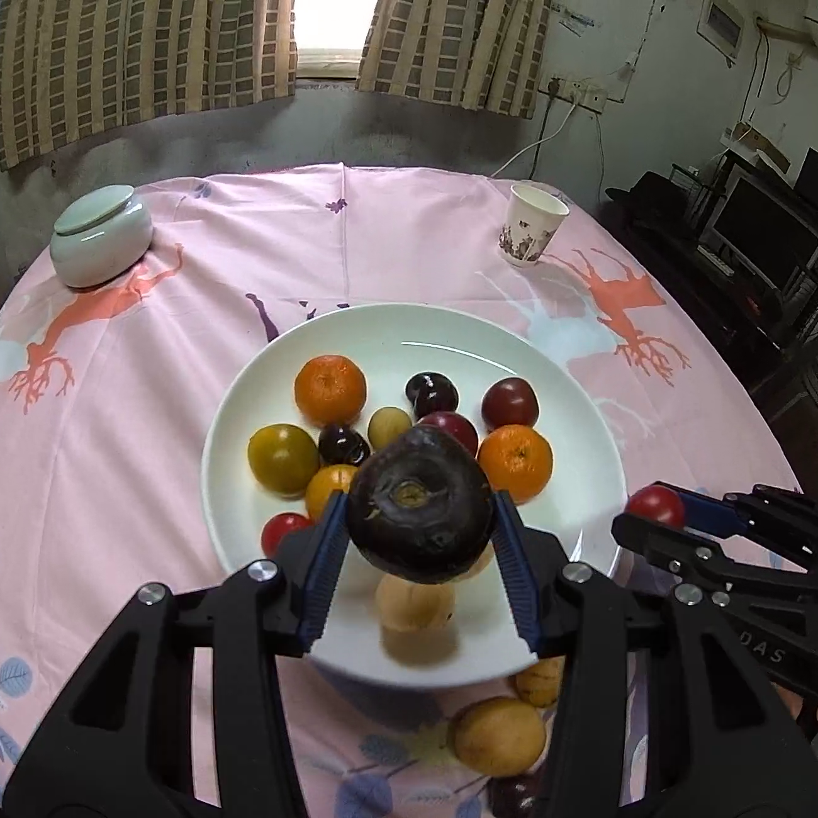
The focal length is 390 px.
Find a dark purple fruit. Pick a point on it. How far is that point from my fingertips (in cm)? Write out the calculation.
Where the fingertips would meet: pixel (417, 500), depth: about 13.1 cm
Dark purple fruit: pixel (340, 444), depth: about 20.8 cm
Forward = object depth - fingertip depth = 20.8 - 13.1 = 7.7 cm
Right of the fingertips: about -4.2 cm
Down from the fingertips: about -1.0 cm
Straight-line distance = sqrt(forward^2 + right^2 + down^2) = sqrt(7.7^2 + (-4.2)^2 + (-1.0)^2) = 8.8 cm
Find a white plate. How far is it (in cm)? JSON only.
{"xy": [395, 341], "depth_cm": 28.8}
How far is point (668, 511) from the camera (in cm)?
14.7
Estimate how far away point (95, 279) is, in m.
0.299
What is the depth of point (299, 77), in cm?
69.3
